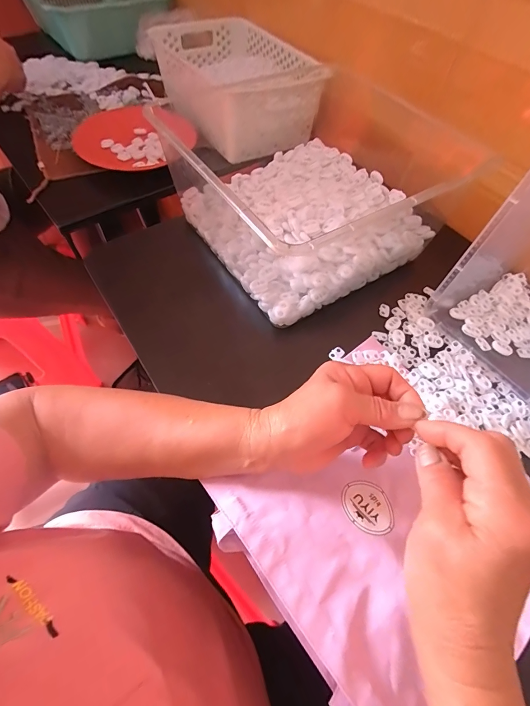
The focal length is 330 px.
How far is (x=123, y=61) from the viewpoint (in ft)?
2.42

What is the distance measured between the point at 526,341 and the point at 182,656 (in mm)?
465

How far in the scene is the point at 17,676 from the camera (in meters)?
0.16

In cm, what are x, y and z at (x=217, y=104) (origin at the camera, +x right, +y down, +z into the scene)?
(-6.9, -36.2, 48.6)

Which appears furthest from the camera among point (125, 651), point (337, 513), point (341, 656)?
point (337, 513)

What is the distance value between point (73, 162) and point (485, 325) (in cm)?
63.9

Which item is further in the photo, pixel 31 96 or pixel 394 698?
pixel 31 96

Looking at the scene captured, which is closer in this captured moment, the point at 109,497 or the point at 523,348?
the point at 523,348

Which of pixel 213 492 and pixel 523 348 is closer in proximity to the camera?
pixel 213 492

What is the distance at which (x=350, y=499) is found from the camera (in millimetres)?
290

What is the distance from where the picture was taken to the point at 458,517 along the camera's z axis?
180 mm

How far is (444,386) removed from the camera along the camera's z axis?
0.36 meters

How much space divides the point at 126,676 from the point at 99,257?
42.1 cm

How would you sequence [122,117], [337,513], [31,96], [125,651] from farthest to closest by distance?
[31,96] → [122,117] → [337,513] → [125,651]

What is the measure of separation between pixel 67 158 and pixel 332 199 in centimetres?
43.3

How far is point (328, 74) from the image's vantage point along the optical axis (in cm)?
52.0

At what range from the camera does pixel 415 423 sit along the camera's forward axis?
0.24 meters

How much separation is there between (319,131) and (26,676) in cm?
73.4

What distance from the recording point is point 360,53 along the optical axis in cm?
49.8

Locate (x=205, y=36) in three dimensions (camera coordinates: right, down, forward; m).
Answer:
(-0.120, -0.637, 0.671)

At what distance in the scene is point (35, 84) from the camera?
65.9cm

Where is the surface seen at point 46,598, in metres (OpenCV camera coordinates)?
(-0.127, 0.143, 0.194)

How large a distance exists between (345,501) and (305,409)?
0.10 metres
